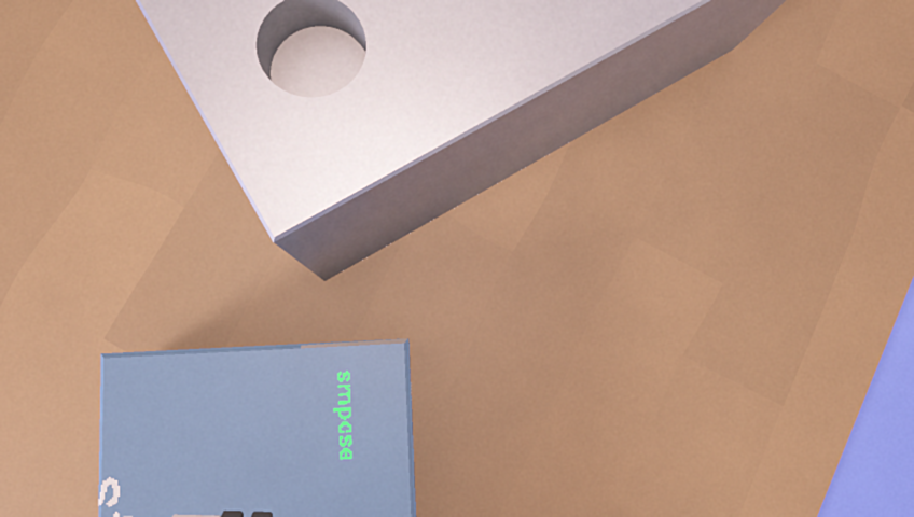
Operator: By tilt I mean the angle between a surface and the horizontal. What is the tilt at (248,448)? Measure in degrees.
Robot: about 0°
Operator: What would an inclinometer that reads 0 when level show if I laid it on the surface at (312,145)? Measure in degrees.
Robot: about 0°
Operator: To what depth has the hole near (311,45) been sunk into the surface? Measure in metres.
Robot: about 0.010 m
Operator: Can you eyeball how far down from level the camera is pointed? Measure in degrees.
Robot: about 82°
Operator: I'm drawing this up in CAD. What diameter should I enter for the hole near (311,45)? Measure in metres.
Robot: about 0.015 m
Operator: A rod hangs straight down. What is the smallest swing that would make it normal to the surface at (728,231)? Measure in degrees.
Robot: about 0°
